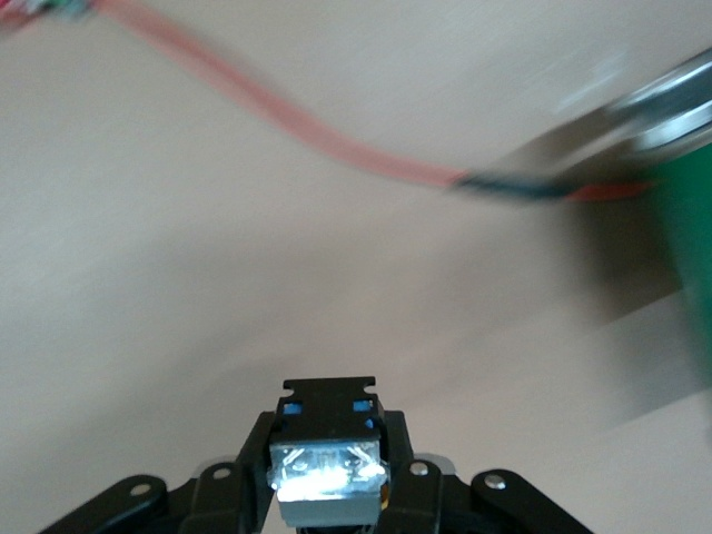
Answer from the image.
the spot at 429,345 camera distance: 24.9 centimeters.
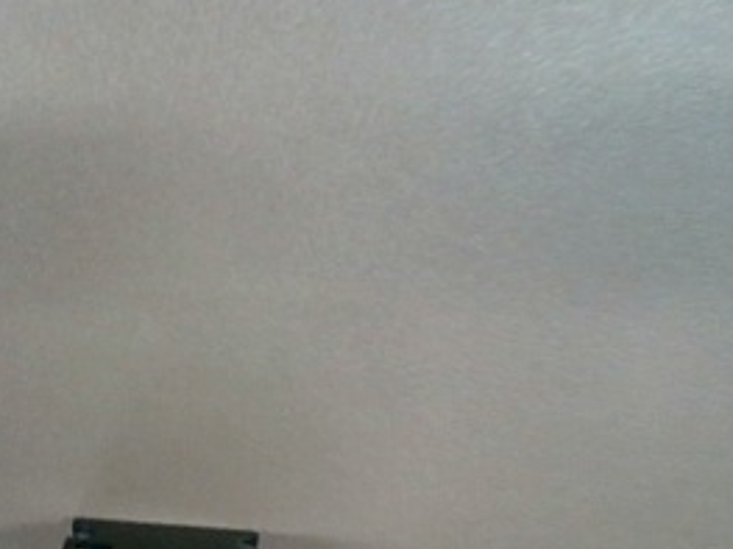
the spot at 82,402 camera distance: 17.2 centimeters.
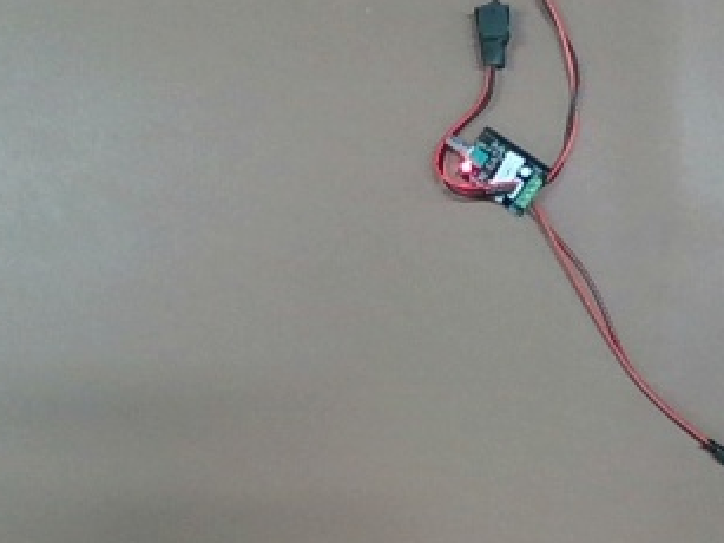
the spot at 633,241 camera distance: 56.8 centimeters.
